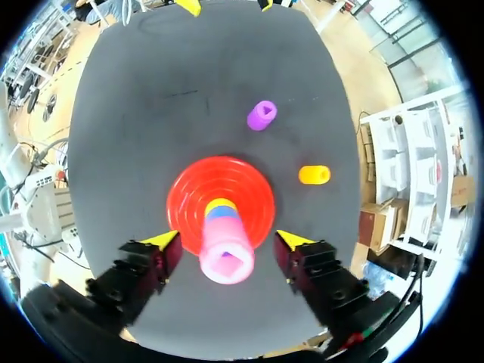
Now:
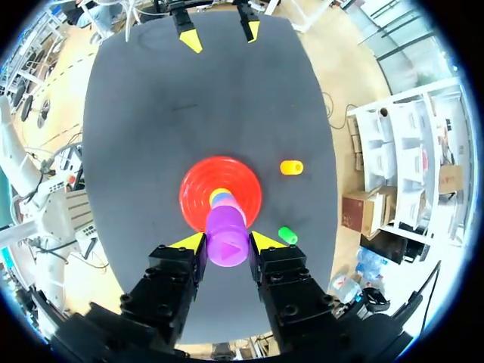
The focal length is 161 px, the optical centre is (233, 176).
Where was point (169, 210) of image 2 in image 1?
[157, 219]
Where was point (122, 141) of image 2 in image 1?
[110, 134]
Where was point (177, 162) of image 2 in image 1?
[170, 160]
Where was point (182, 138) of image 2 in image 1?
[178, 131]
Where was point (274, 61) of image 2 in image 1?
[290, 51]
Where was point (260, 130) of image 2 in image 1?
[275, 126]
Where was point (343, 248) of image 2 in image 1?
hidden
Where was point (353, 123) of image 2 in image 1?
[366, 131]
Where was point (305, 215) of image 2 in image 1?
[324, 233]
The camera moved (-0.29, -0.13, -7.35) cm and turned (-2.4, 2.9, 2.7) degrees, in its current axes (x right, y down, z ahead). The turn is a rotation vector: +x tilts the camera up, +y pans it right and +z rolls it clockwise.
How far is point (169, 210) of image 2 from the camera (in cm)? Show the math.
In image 1: (157, 219)
Lens distortion: too large to triangulate
Estimated depth ≈ 32.5 cm
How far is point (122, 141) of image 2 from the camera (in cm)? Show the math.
In image 1: (110, 134)
Lens distortion: too large to triangulate
Estimated depth ≈ 29.8 cm
